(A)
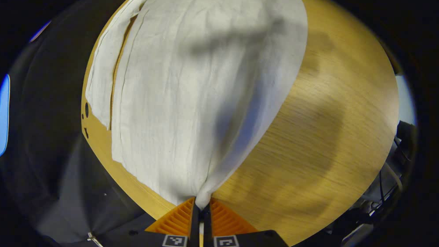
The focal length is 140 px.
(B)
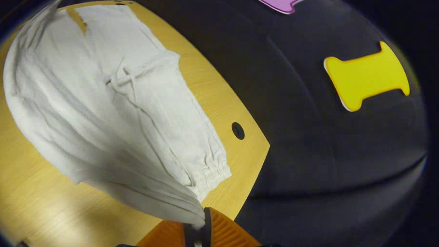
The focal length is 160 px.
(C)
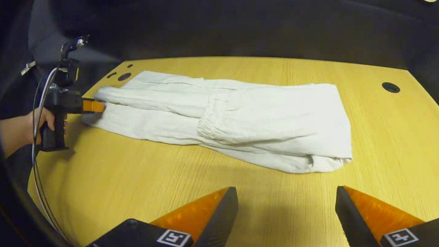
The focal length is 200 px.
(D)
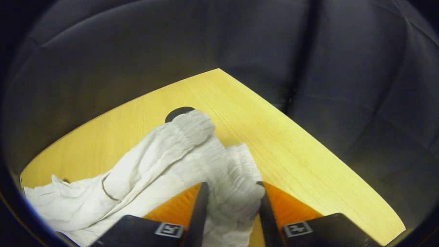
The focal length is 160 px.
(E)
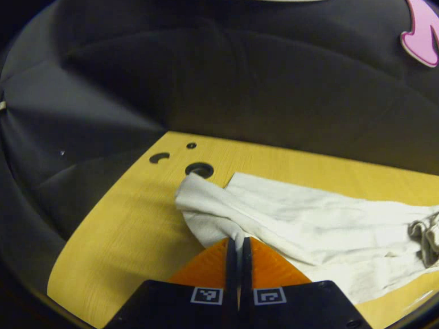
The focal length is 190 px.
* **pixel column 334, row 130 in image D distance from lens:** 392 mm.
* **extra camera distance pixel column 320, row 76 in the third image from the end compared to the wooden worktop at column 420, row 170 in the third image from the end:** 258 mm.
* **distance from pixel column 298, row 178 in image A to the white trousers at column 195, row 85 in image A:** 118 mm.
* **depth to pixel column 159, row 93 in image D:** 301 mm.
